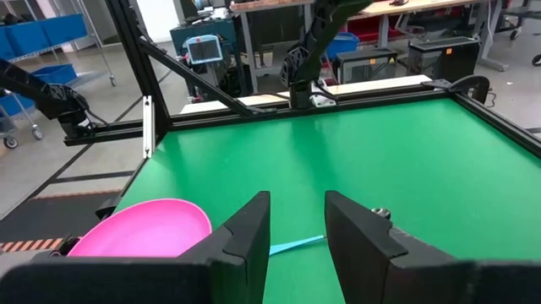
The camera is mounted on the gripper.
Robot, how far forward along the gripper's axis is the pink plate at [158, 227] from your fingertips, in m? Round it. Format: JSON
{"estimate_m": 0.25}

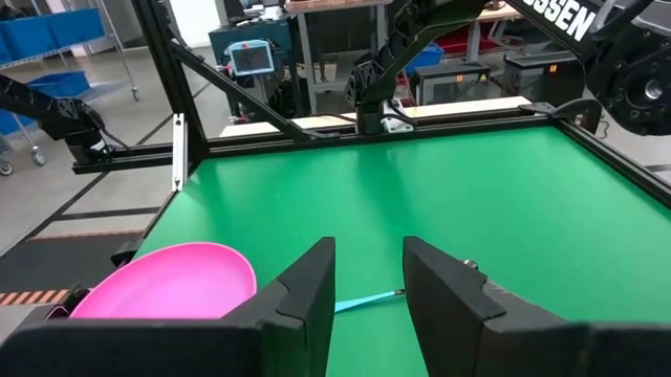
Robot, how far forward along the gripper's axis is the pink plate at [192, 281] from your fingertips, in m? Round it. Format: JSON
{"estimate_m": 0.25}

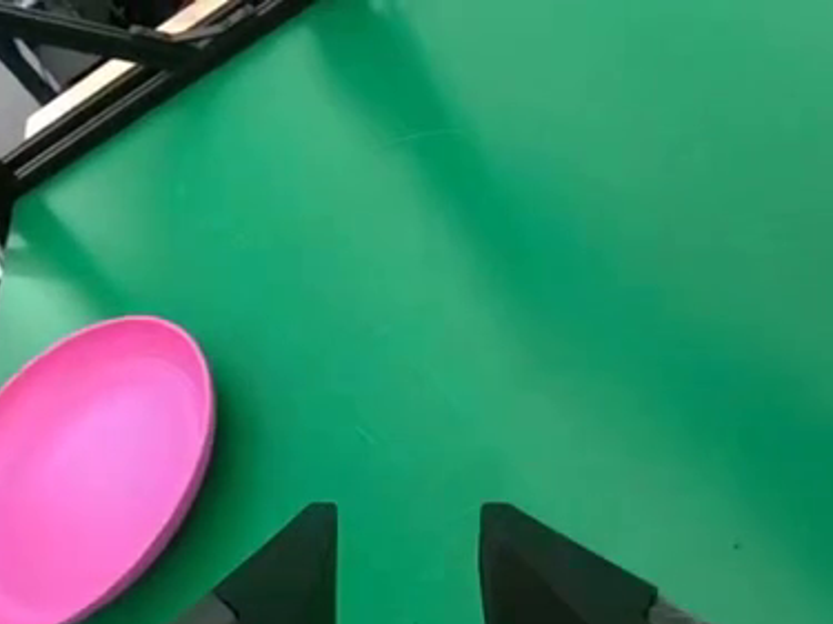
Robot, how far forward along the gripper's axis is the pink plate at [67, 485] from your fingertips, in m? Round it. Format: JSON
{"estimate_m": 0.27}

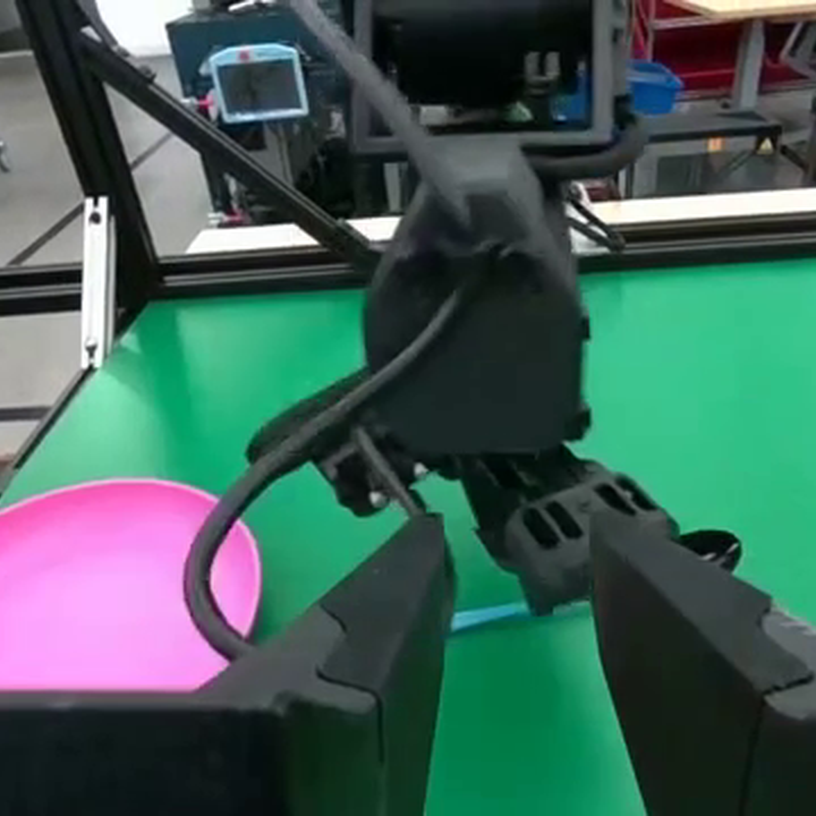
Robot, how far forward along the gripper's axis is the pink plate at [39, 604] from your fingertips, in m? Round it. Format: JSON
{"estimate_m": 0.23}

